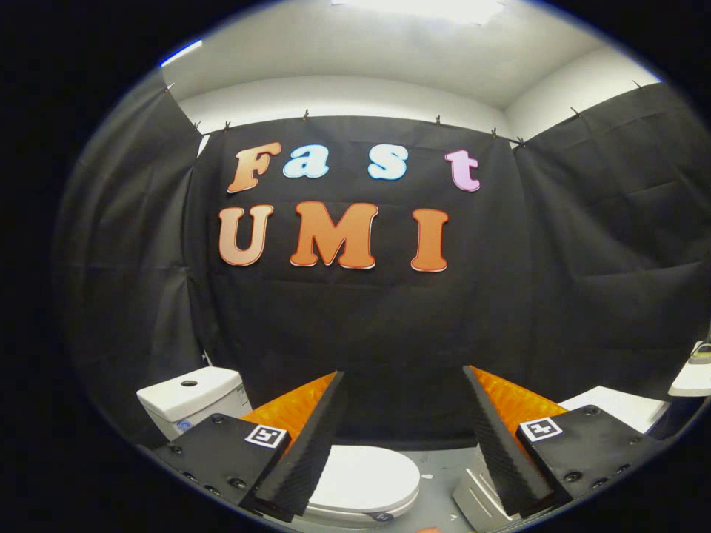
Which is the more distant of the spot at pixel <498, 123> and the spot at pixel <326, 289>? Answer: The spot at pixel <498, 123>.
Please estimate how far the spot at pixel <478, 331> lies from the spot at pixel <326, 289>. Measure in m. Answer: About 0.777 metres.
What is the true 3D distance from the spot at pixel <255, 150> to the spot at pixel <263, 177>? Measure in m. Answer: About 0.257 metres.
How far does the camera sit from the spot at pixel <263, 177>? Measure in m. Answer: About 1.167 metres.
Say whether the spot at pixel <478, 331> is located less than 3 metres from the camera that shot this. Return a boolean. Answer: True
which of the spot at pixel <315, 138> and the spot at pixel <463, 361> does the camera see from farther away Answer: The spot at pixel <315, 138>.
